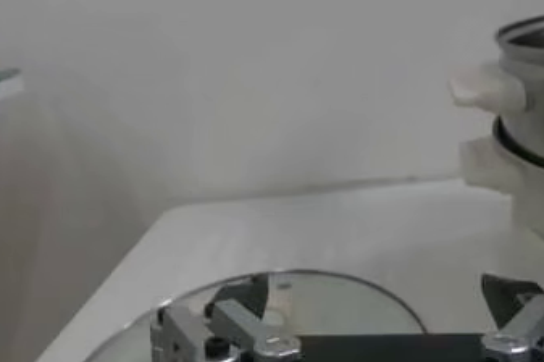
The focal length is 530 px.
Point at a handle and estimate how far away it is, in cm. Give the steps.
Position in the image: (485, 88)
Opposite edges: (449, 88), (523, 88)
Span in pixels = 523 - 449 = 74 px
Real span ≈ 4.7 cm
Distance = focal length × real span / span in pixels = 530 × 4.7 / 74 = 33.7 cm
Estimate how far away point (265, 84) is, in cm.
68.8
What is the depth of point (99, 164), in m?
0.736
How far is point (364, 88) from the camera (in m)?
0.683
